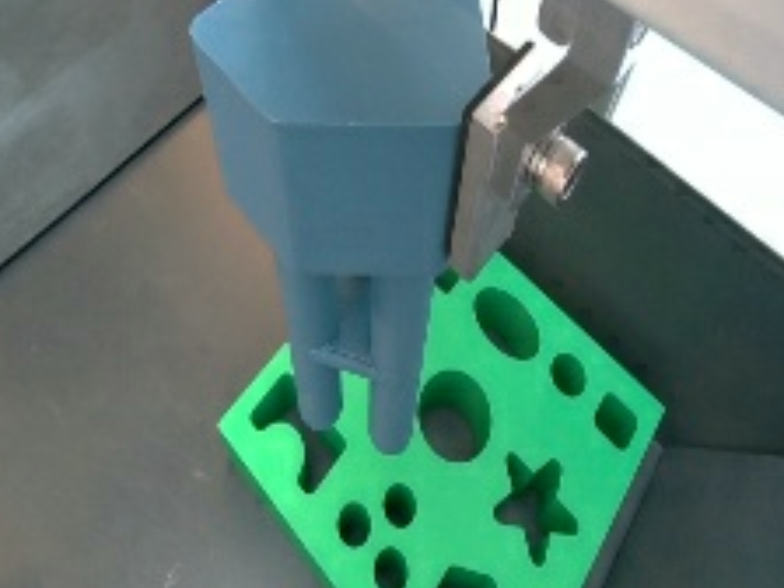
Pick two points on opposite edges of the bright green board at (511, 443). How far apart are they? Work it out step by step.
Real span: about 24.1 cm
Edges: (328, 578), (616, 368)
Apparent span = sqrt((616 - 328)^2 + (578 - 368)^2) = 356 px
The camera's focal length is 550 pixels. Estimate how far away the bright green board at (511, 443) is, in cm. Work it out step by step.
Depth = focal length * real span / apparent span = 550 * 24.1 / 356 = 37.2 cm
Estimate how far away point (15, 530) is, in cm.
39.4
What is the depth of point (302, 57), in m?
0.128
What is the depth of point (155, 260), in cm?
49.5
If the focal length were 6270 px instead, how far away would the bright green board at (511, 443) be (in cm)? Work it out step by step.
Depth = focal length * real span / apparent span = 6270 * 24.1 / 356 = 424.5 cm
